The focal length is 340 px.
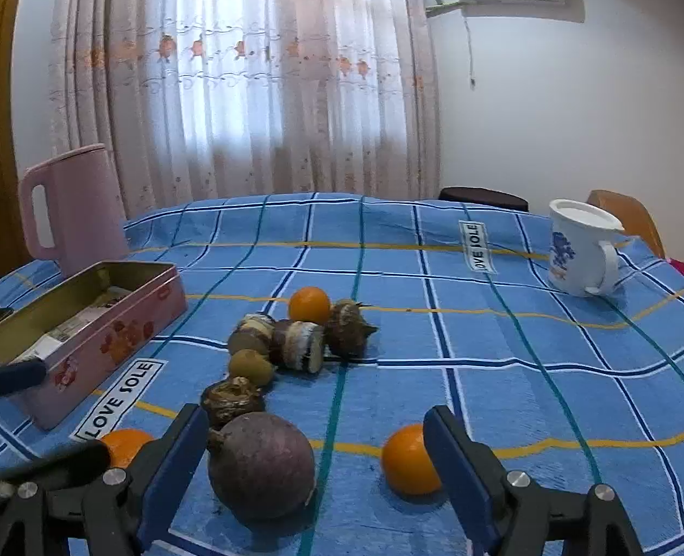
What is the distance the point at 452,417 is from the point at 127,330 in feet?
0.85

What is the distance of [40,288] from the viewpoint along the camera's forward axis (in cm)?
39.6

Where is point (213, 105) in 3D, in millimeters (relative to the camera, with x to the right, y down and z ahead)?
(-508, -731, 1178)

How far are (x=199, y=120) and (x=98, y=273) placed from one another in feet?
3.39

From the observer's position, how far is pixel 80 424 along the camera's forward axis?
0.529ft

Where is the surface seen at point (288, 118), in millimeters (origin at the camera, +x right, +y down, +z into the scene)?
(-230, -747, 1416)

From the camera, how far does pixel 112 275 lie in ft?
1.13

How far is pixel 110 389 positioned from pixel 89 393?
2.1 centimetres

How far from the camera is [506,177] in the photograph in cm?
221.8

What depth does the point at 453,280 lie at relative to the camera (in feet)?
1.19

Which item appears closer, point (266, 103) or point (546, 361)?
point (546, 361)

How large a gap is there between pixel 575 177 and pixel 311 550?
2581 mm

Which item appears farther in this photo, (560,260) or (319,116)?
(319,116)

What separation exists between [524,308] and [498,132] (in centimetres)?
237.3

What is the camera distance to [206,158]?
3.954 ft

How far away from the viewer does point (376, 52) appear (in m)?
1.75

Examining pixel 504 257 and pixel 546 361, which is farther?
pixel 504 257

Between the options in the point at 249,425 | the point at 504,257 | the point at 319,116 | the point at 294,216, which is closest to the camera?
the point at 249,425

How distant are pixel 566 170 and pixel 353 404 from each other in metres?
2.50

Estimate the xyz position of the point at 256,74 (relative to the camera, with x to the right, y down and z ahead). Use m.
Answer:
(-0.350, -0.910, 1.241)

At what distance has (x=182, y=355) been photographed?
9.48 inches

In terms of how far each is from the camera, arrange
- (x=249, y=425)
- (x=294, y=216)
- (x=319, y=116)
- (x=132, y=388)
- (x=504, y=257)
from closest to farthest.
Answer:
1. (x=249, y=425)
2. (x=132, y=388)
3. (x=504, y=257)
4. (x=294, y=216)
5. (x=319, y=116)

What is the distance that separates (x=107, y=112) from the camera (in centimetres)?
82.4
